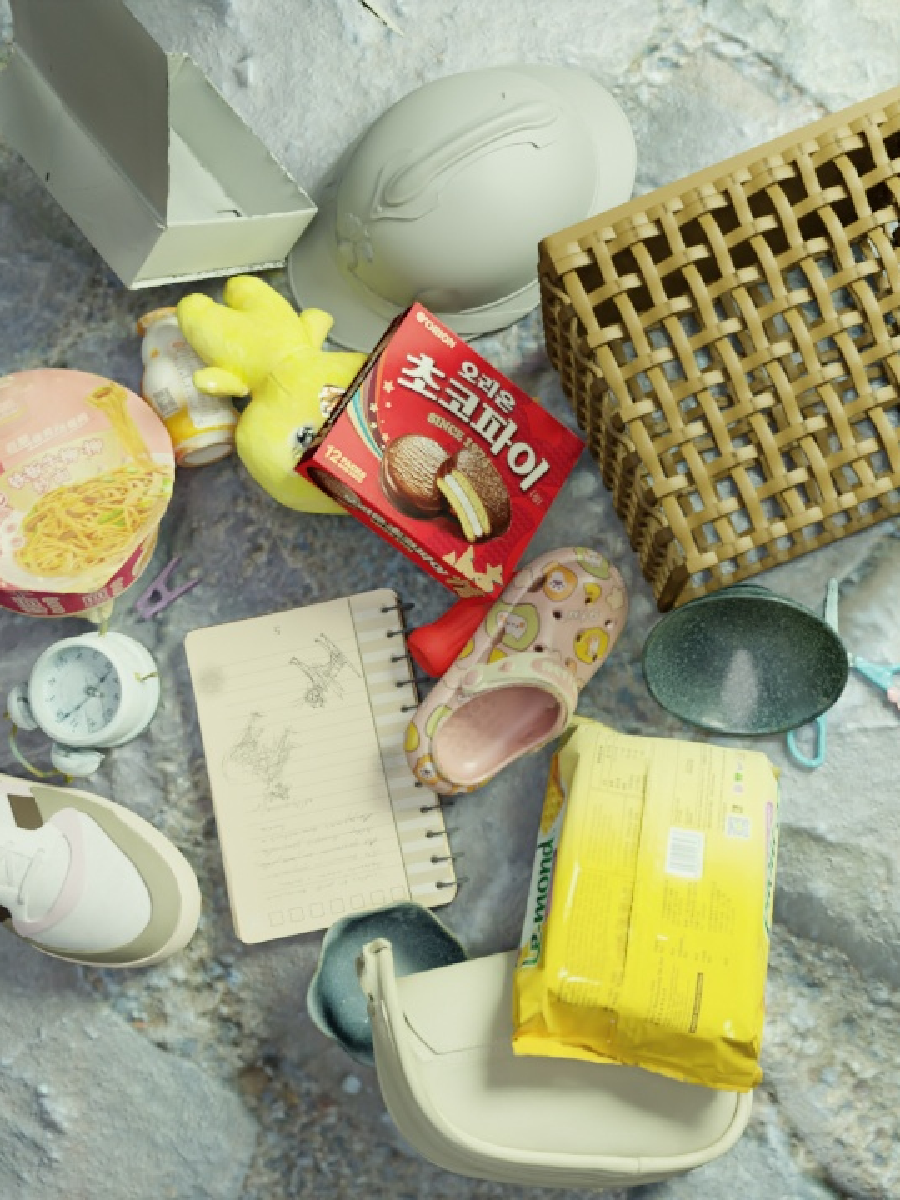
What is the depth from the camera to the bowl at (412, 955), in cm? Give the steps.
Opposite edges: (428, 909), (319, 1029)
Actual size parallel to the image plane ≈ 10.9 cm
Size in the image = √((428 − 319)² + (1029 − 909)²) = 162 px
Focal length ≈ 1530 px
Distance = focal length × actual size ÷ size in the image = 1530 × 10.9 ÷ 162 = 102.9 cm
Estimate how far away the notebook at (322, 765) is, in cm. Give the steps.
Opposite edges: (263, 615), (326, 929)
Actual size parallel to the image plane ≈ 22.4 cm
Size in the image = √((326 − 263)² + (929 − 615)²) = 320 px
Distance = focal length × actual size ÷ size in the image = 1530 × 22.4 ÷ 320 = 107.1 cm
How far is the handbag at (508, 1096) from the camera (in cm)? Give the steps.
Opposite edges: (365, 945), (716, 1158)
Actual size parallel to the image plane ≈ 26.9 cm
Size in the image = √((716 − 365)² + (1158 − 945)²) = 411 px
Distance = focal length × actual size ÷ size in the image = 1530 × 26.9 ÷ 411 = 100.1 cm
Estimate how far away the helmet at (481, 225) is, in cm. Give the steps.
Opposite edges: (577, 70), (343, 346)
Actual size parallel to the image plane ≈ 24.9 cm
Size in the image = √((577 − 343)² + (346 − 70)²) = 362 px
Distance = focal length × actual size ÷ size in the image = 1530 × 24.9 ÷ 362 = 105.2 cm
